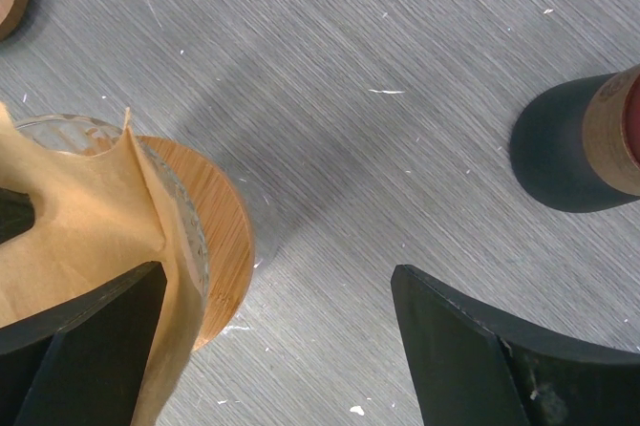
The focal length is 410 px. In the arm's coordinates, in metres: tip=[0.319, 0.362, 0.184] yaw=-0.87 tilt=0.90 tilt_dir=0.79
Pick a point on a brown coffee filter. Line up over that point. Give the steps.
Brown coffee filter: pixel (56, 256)
Where the gripper would land: (302, 250)
Gap right in the picture ≈ -0.076 m
Gap up in the picture ≈ 0.006 m
Picture right, in the arm's axes = (cos(yaw), sin(yaw)) = (cos(-0.87), sin(-0.87)) = (0.645, -0.764)
Picture up, in the arm's axes = (-sin(yaw), cos(yaw)) = (0.764, 0.645)
Move = gap right · picture right + gap up · picture up = -0.076 · (0.645, -0.764) + 0.006 · (0.764, 0.645) = (-0.044, 0.062) m
New position = tip + move = (0.319, 0.362) + (-0.044, 0.062) = (0.275, 0.424) m
Distance to move = √((-0.044)² + 0.062²) = 0.076 m
Lined up to begin with (within 0.02 m)? 0.076 ≥ 0.02, so no
